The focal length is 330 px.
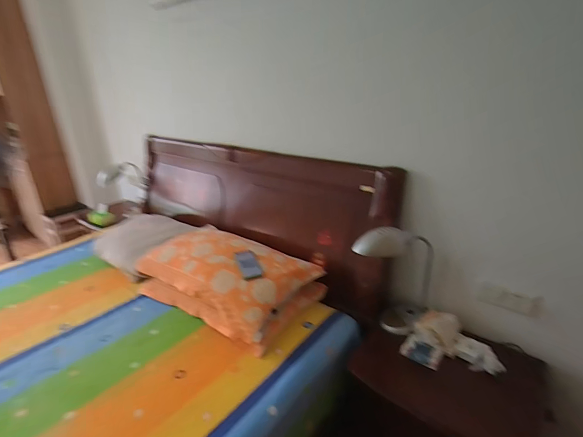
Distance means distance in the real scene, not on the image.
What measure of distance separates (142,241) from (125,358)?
62.3 cm

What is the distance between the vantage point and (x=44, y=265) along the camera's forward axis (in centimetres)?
171.1

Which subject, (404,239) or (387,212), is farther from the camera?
(387,212)

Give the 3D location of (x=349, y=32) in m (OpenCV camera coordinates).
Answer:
(0.275, -0.880, 1.568)

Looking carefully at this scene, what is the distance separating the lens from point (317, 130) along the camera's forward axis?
189.3 centimetres

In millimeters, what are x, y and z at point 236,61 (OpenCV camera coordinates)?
(-310, -888, 1873)

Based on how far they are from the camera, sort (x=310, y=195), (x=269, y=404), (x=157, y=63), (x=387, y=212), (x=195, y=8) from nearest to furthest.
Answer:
(x=269, y=404) → (x=387, y=212) → (x=310, y=195) → (x=195, y=8) → (x=157, y=63)

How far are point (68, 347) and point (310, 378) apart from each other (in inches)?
34.22

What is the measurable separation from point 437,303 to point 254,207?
3.004 feet

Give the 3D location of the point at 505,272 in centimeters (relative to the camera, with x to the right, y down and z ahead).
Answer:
(66.9, 16.8, 103.3)

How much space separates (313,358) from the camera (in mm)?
1101

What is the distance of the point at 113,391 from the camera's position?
1.02 meters

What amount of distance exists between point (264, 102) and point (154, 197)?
95.8 centimetres

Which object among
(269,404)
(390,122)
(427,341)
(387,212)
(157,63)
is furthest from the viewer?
(157,63)

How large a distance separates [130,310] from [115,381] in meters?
0.35

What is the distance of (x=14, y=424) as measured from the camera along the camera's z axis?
3.061 feet

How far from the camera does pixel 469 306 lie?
1232 millimetres

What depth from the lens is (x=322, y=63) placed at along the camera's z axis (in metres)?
1.69

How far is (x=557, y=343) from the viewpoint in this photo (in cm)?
102.9

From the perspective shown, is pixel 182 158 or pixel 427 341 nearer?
pixel 427 341

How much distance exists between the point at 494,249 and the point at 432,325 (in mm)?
331

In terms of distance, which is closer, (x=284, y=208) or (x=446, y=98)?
(x=446, y=98)

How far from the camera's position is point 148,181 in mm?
2216
